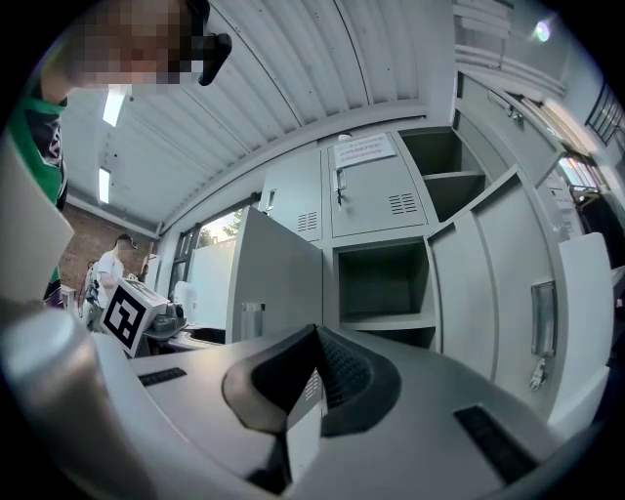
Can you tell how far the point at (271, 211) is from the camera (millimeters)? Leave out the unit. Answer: 560
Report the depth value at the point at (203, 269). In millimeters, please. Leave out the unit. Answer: 2091
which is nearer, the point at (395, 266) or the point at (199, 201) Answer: point at (395, 266)
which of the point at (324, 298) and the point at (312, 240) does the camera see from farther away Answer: point at (312, 240)
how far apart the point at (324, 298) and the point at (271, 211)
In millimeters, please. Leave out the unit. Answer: 391
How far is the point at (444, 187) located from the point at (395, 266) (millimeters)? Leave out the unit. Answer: 415
